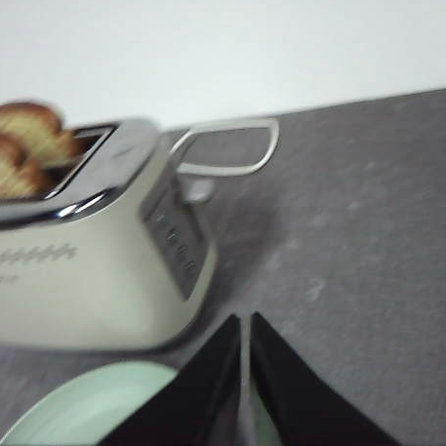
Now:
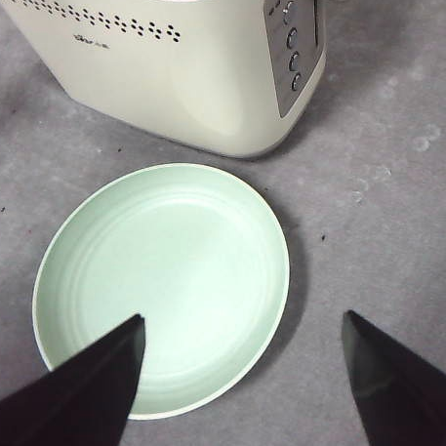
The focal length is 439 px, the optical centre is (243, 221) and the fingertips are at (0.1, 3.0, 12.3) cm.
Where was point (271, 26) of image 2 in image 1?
[151, 228]
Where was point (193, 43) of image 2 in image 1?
[88, 254]
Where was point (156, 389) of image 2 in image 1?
out of view
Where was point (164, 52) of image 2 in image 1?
[66, 268]
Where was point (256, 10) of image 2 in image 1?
[134, 218]
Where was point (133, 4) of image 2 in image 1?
[32, 236]
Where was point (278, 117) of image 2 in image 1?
[181, 302]
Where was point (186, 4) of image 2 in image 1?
[75, 225]
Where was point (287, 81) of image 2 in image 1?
[180, 270]
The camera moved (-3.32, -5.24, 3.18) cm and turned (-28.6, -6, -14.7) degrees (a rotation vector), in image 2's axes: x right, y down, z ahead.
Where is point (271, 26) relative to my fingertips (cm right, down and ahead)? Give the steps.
Same point in image 1: (151, 228)
Lens distortion: small
With the camera's turn undone = (151, 228) rotated by (28.6, 6, 14.7) degrees = (221, -27)
Disparity in y = -27 - 26 = -53 px
Pixels from centre = -27 - 221 = -248 px
Depth = (focal length * move down - pixels from centre * move ahead) / disparity = (439 * (-5.24) - (-248) * 3.18) / (-53) = (-2300.36 - (-788.64)) / (-53) = -1511.72 / (-53) = 28.5 cm
Right of the camera ~ 1.9 cm
Down from the camera ~ -12.5 cm
From the fingertips = (right, down, depth) - fingertips = (1.9, -12.5, 28.5) - (0.1, 3.0, 12.3) = (1.8, -15.5, 16.2) cm
Is that point where the fingertips would close? no
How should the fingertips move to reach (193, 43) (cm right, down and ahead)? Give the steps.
Same point in image 1: (88, 254)
Lens distortion: small
With the camera's turn undone = (88, 254) rotated by (28.6, 6, 14.7) degrees = (150, -12)
Disparity in y = -12 - 43 = -55 px
Pixels from centre = -12 - 221 = -233 px
Depth = (focal length * move down - pixels from centre * move ahead) / disparity = (439 * (-5.24) - (-233) * 3.18) / (-55) = (-2300.36 - (-740.94)) / (-55) = -1559.42 / (-55) = 28.4 cm
Right of the camera = (x - centre x) * depth / focal length = (193 - 243) * 28.4 / 439 = -3.2 cm
Down from the camera = (y - centre y) * depth / focal length = (43 - 221) * 28.4 / 439 = -11.5 cm
From the fingertips = (right, down, depth) - fingertips = (-3.2, -11.5, 28.4) - (0.1, 3.0, 12.3) = (-3.3, -14.5, 16.1) cm
Is that point where the fingertips would close? no
